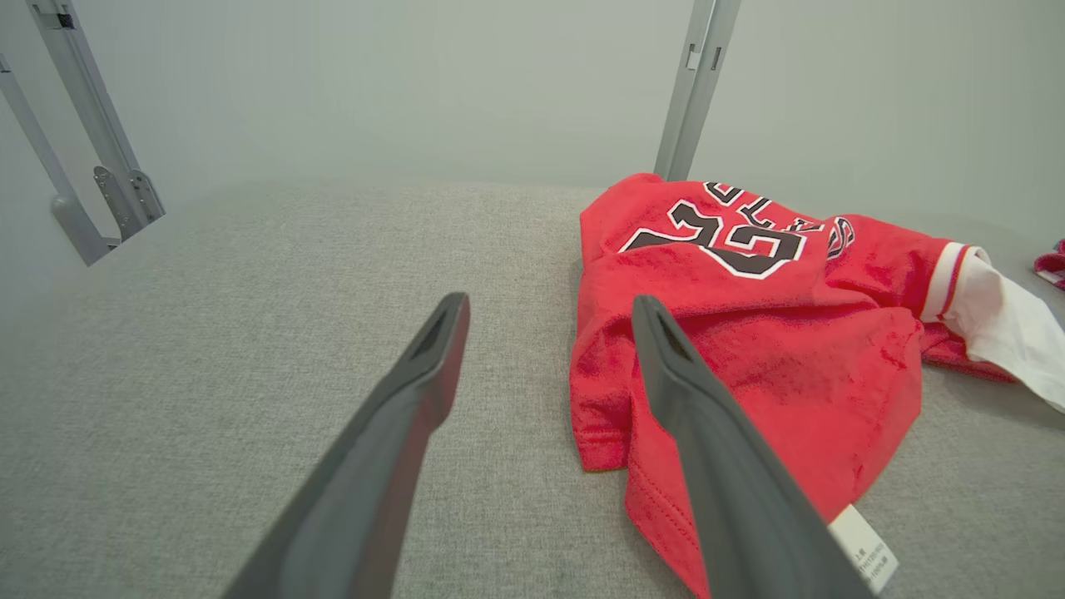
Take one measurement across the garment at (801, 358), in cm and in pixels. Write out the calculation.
Actual span ≈ 19.7 cm
Edges: (708, 183), (869, 485)
Span in pixels = sqrt((869 - 708)^2 + (485 - 183)^2) = 342 px
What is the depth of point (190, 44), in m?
0.620
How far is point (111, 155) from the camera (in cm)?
70.8
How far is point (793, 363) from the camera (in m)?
0.200
